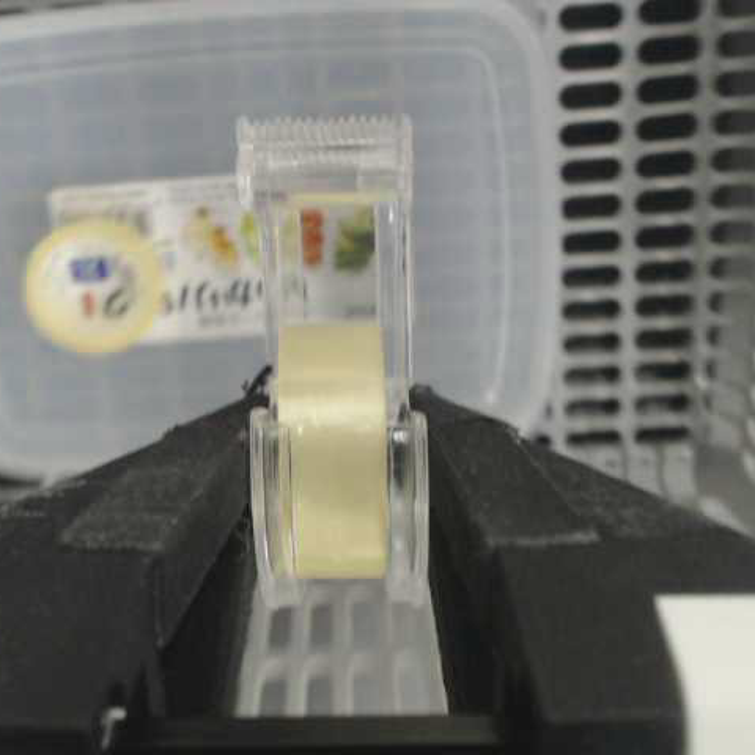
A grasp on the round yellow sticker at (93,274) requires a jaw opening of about 4.2 centimetres.
